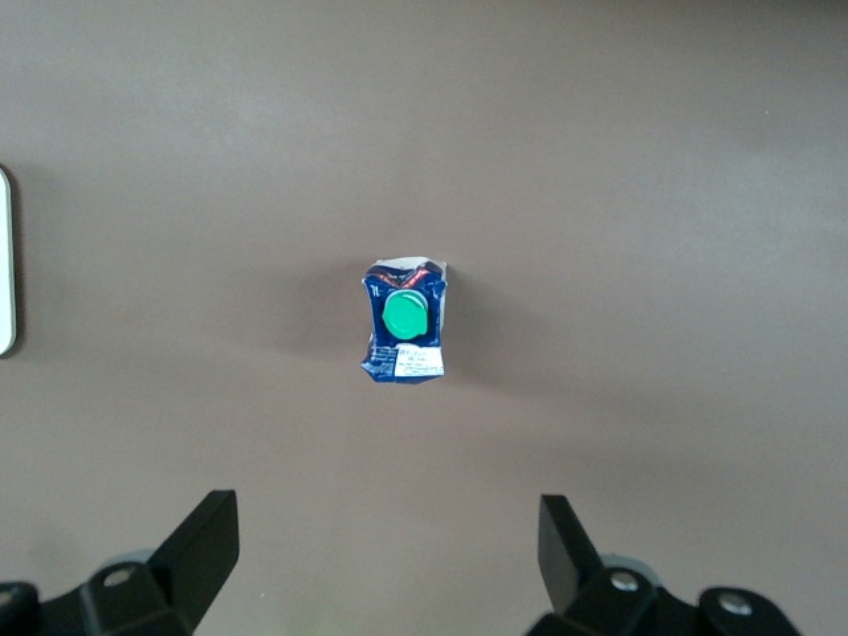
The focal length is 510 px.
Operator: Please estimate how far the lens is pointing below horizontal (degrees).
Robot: 80°
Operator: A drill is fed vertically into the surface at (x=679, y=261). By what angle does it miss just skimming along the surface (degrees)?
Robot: 90°
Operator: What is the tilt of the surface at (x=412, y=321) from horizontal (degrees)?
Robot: 18°
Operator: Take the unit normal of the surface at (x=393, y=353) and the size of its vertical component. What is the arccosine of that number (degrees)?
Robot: 13°
